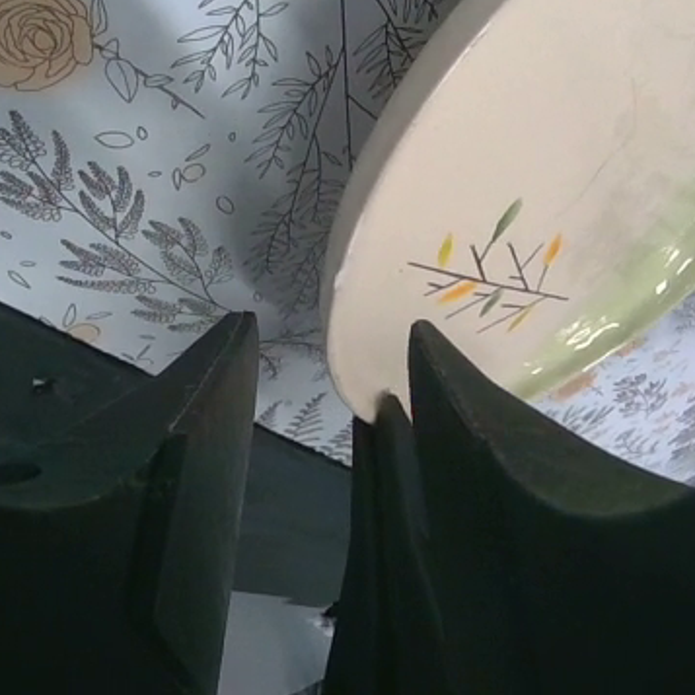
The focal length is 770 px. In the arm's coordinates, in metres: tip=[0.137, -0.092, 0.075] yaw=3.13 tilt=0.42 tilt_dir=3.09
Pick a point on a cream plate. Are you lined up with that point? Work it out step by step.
Cream plate: pixel (641, 76)
Where the gripper would land: (222, 127)
Error right in the image ≈ 0.112 m
Error up in the image ≈ -0.006 m (measured parallel to the ground, though from here the point appears above the landing spot)
Image right, in the arm's axes = (cos(yaw), sin(yaw)) = (cos(3.13), sin(3.13)) = (-1.000, 0.012)
Image up, in the arm's axes = (-sin(yaw), cos(yaw)) = (-0.012, -1.000)
Move = error right × image right + error up × image up = 0.112 × (-1.000, 0.012) + (-0.006) × (-0.012, -1.000) = (-0.112, 0.007) m
New position = tip + move = (0.137, -0.092) + (-0.112, 0.007) = (0.025, -0.085) m
Distance to move = √((-0.112)² + 0.007²) = 0.112 m
Lined up (within 0.02 m)? 0.112 ≥ 0.02, so no
